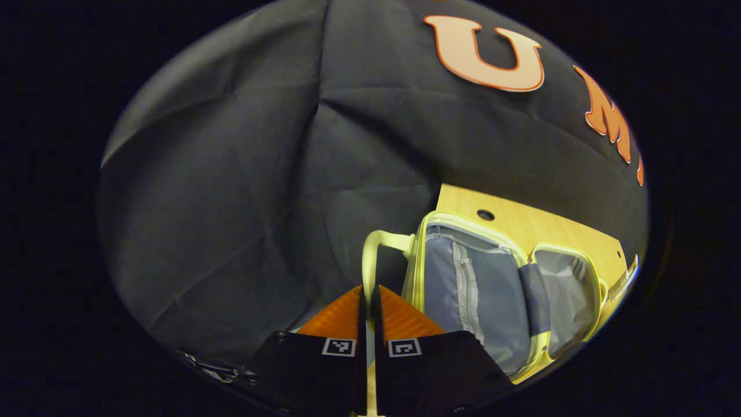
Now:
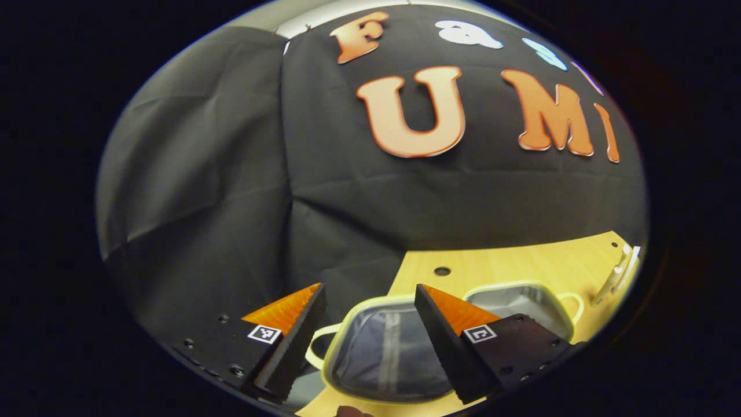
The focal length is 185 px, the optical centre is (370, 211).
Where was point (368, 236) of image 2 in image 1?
[405, 158]
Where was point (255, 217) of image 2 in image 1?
[267, 117]
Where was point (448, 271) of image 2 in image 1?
[491, 216]
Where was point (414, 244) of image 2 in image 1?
[452, 177]
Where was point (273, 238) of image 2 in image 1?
[285, 145]
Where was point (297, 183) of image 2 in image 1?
[329, 86]
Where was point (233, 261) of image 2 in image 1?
[227, 173]
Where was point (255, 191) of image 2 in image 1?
[274, 87]
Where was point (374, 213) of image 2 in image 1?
[422, 131]
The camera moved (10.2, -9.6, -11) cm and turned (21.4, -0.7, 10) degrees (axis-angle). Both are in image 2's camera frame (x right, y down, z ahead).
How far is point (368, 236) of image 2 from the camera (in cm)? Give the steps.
Same point in image 1: (405, 158)
Lens distortion: too large to triangulate
Depth ≈ 66.0 cm
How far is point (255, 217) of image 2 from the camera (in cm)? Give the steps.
Same point in image 1: (267, 117)
Lens distortion: too large to triangulate
Depth ≈ 54.2 cm
